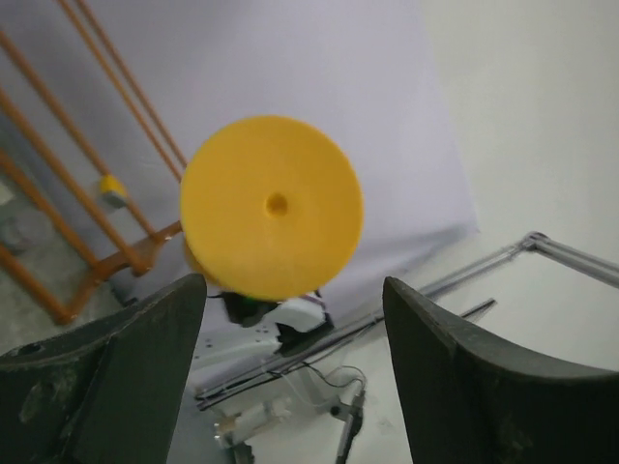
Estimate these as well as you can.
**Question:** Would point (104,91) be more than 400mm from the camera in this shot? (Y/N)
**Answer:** Y

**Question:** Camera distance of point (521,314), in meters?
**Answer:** About 0.984m

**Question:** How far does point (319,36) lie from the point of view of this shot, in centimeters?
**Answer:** About 78.8cm

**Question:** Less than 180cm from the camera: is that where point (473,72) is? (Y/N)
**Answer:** Y

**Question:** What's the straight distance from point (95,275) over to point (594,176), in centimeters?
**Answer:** About 116.5cm

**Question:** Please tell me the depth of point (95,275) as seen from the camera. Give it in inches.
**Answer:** About 28.3in

